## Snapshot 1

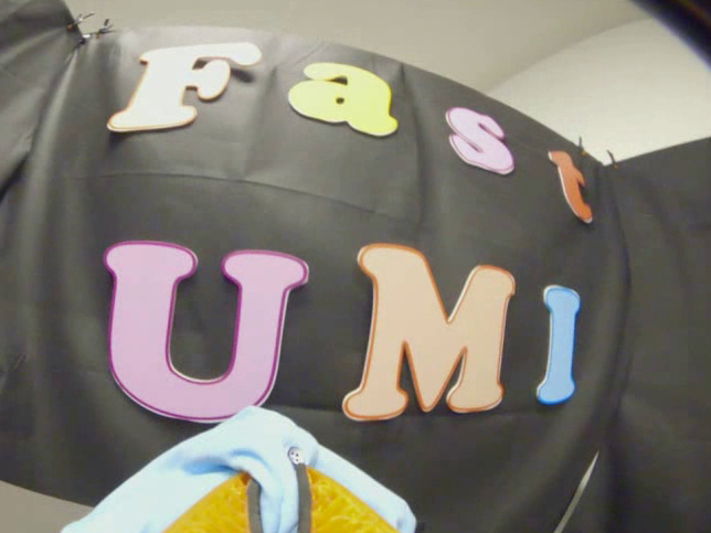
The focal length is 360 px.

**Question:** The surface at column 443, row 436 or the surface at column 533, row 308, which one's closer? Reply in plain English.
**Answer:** In the comparison between the surface at column 533, row 308 and the surface at column 443, row 436, the closer to the camera is the surface at column 443, row 436.

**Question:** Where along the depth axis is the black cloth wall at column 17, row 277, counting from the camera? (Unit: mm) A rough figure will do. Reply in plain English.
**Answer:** Measured from the camera, the black cloth wall at column 17, row 277 is 404 mm away.

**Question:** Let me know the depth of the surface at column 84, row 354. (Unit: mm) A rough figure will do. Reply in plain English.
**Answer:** Relative to the camera, the surface at column 84, row 354 sits at a depth of 420 mm.

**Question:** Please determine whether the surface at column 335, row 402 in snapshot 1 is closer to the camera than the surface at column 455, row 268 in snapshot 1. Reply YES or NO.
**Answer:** YES

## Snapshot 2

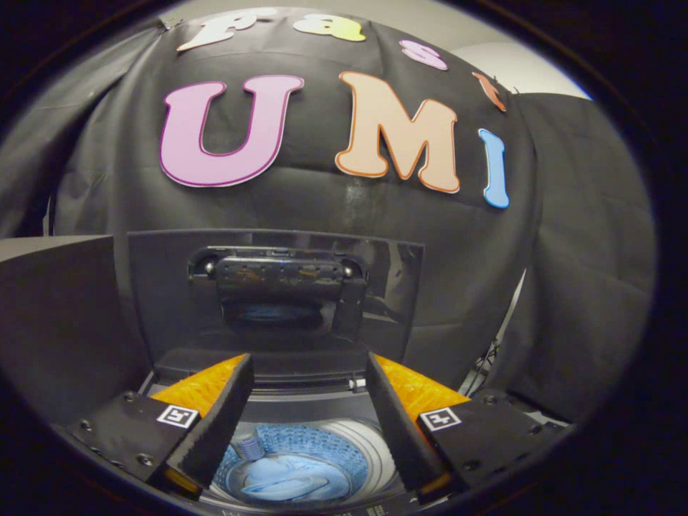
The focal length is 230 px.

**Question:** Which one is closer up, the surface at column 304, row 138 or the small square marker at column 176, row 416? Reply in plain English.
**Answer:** Comparing how far the surface at column 304, row 138 and the small square marker at column 176, row 416 are from the camera, the nearer is the small square marker at column 176, row 416.

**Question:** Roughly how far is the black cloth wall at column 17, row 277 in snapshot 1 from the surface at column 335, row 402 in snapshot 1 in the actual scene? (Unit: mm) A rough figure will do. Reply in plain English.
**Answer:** The direct distance between the black cloth wall at column 17, row 277 in snapshot 1 and the surface at column 335, row 402 in snapshot 1 works out to 582 mm.

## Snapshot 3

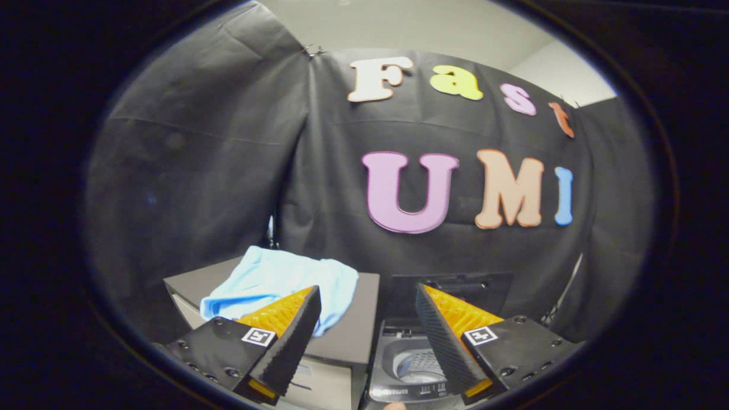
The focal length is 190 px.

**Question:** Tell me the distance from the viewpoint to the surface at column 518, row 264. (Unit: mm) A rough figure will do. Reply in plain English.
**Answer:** In this image, the depth of the surface at column 518, row 264 is roughly 530 mm.

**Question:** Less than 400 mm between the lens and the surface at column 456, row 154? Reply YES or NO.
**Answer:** NO

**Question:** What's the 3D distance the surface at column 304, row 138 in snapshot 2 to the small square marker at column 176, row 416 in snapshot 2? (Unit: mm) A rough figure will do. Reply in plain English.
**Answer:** distance from the surface at column 304, row 138 in snapshot 2 to the small square marker at column 176, row 416 in snapshot 2 is roughly 471 mm

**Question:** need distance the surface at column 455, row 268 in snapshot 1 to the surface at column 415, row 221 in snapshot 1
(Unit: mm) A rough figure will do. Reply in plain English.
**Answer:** The segment joining the surface at column 455, row 268 in snapshot 1 and the surface at column 415, row 221 in snapshot 1 has a length of 116 mm.

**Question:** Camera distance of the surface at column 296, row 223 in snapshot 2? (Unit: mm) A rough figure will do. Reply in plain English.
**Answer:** From where the picture was taken, the surface at column 296, row 223 in snapshot 2 is about 425 mm away.

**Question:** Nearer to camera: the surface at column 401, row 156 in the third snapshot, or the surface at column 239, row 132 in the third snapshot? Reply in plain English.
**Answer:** Between the surface at column 401, row 156 in the third snapshot and the surface at column 239, row 132 in the third snapshot, the one more in the foreground is the surface at column 239, row 132 in the third snapshot.

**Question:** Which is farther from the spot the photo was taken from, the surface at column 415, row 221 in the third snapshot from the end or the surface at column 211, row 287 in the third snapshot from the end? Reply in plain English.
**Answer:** Between the surface at column 211, row 287 in the third snapshot from the end and the surface at column 415, row 221 in the third snapshot from the end, the one that lies farther from the camera is the surface at column 415, row 221 in the third snapshot from the end.

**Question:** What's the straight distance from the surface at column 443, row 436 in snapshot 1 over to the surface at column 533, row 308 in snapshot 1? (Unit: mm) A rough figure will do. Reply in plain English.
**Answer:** Going straight from the surface at column 443, row 436 in snapshot 1 to the surface at column 533, row 308 in snapshot 1 covers 341 mm.

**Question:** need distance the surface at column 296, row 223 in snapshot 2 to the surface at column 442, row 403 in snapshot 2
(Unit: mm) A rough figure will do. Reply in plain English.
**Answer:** The vector from the surface at column 296, row 223 in snapshot 2 to the surface at column 442, row 403 in snapshot 2 has a length of 400 mm.

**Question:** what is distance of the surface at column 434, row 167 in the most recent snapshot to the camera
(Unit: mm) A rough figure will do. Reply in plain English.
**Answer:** As far as I can tell, the surface at column 434, row 167 in the most recent snapshot is 589 mm from the camera.

